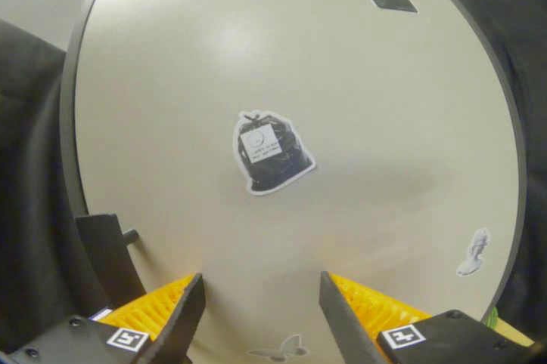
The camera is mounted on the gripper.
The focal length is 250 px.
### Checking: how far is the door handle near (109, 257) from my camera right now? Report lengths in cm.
9.8

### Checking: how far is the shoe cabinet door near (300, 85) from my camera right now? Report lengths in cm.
12.7

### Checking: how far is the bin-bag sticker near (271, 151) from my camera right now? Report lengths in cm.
12.9

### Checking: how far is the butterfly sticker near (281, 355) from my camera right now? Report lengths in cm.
13.8

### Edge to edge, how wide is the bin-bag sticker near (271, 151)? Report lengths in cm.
3.6

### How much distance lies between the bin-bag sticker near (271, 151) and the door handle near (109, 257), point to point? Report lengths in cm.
10.6

